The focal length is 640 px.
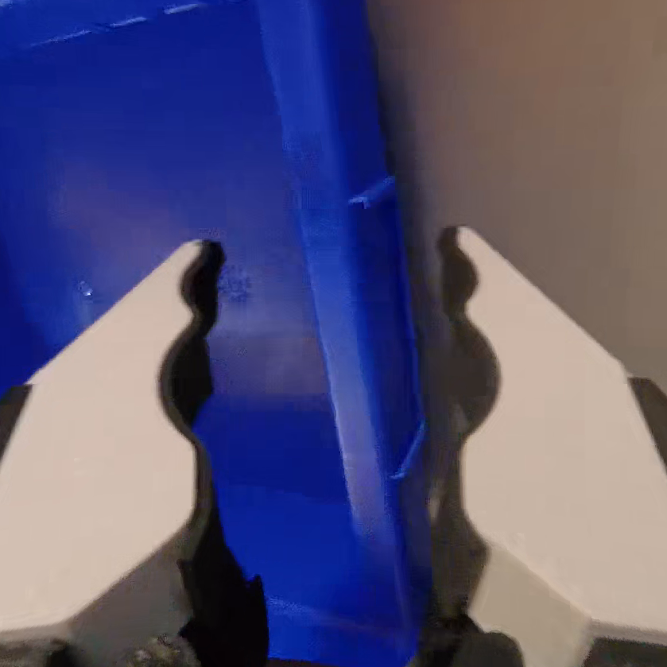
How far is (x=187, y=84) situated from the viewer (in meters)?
0.202

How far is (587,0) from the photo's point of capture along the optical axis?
0.153 metres

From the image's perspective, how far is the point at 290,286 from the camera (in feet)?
0.724

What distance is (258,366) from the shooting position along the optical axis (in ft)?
0.802

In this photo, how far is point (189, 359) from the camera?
101 millimetres

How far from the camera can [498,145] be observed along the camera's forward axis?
17.6 cm

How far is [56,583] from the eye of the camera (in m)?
0.067

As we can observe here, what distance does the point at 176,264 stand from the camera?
0.120 meters

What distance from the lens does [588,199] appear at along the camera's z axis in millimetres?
173
